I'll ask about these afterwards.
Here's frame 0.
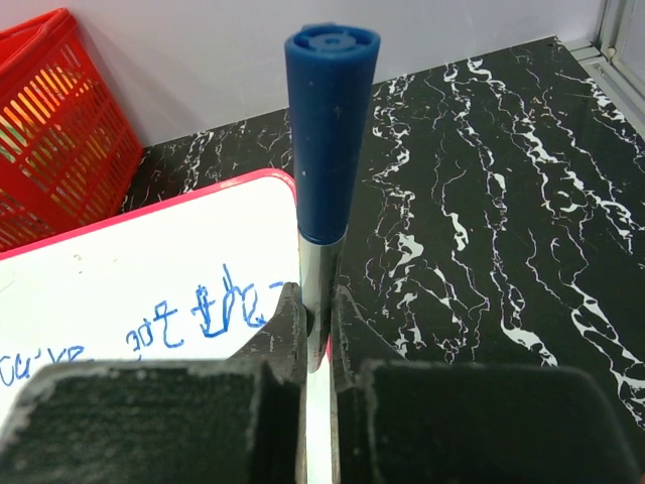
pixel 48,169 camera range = 50.0cm
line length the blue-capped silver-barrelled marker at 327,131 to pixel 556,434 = 4.6cm
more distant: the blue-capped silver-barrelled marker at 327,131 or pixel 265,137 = pixel 265,137
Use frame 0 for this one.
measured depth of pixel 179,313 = 27.9cm
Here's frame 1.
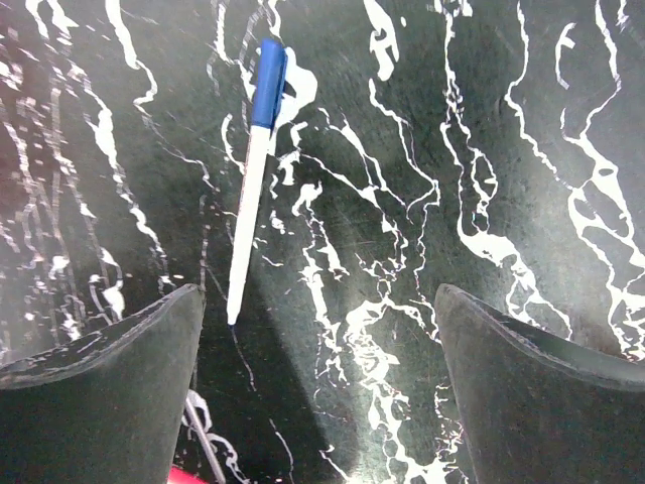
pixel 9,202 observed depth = 27.5cm
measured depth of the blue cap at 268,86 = 21.3cm
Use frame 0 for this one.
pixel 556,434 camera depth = 3.0cm
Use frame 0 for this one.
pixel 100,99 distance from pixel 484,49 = 61.0cm
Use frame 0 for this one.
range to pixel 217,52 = 61.6cm
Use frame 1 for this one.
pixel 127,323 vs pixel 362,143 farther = pixel 362,143
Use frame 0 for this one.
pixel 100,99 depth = 62.5cm
